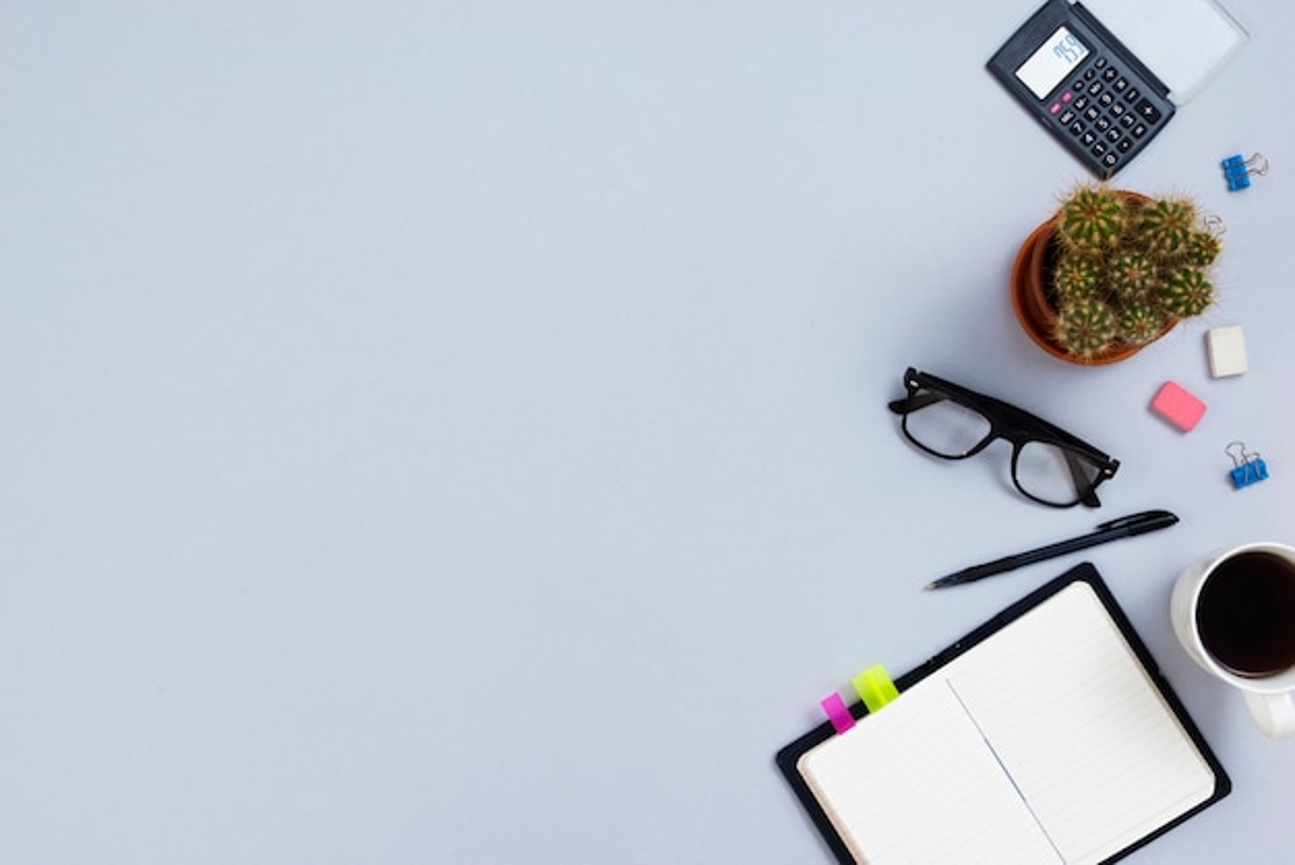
Pixel [698, 377] appears at a camera distance of 40.6 inches.
Measured in 3D, the distance from the terracotta pot located at [1043, 305] to the eyeglasses lens located at [944, 425] is 3.8 inches.
Going straight from the black eyeglasses frame located at [1006, 431] to the eyeglasses located at [994, 421] covers 0.4 inches.
The image puts the eyeglasses lens located at [944, 425] at a depth of 40.6 inches.
